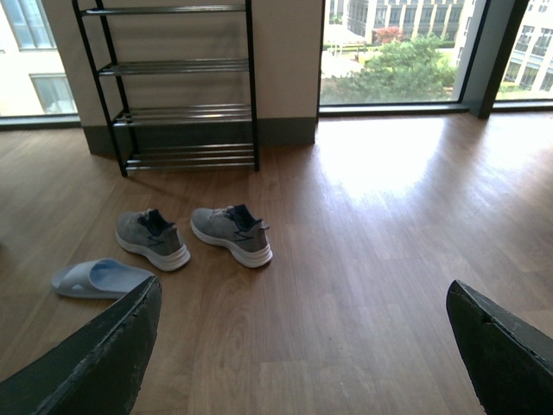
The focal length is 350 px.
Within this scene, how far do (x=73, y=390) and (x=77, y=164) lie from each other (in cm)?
153.6

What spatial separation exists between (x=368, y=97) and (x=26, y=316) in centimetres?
174.7

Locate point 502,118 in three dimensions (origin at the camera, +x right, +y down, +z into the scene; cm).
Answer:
(120.6, -50.0, 182.0)

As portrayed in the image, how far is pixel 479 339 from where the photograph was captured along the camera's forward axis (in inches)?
3.36

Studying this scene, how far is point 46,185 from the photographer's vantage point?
1227 mm

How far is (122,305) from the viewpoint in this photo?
84 millimetres

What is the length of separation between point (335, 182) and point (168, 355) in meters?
0.80

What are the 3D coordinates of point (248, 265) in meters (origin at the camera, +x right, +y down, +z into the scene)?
(-0.070, 0.134, 0.852)

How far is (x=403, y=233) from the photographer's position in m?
0.97

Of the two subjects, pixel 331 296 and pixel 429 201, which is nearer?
pixel 331 296

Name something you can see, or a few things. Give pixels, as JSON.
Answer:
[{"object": "rack", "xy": [174, 86]}]

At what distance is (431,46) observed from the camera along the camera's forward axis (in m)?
1.71

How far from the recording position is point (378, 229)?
98.6 cm

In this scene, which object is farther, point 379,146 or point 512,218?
point 379,146

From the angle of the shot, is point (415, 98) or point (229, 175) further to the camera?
point (415, 98)

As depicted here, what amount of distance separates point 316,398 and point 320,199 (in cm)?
65.7

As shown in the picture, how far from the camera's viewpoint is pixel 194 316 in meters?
0.73

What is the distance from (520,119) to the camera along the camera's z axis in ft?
5.90
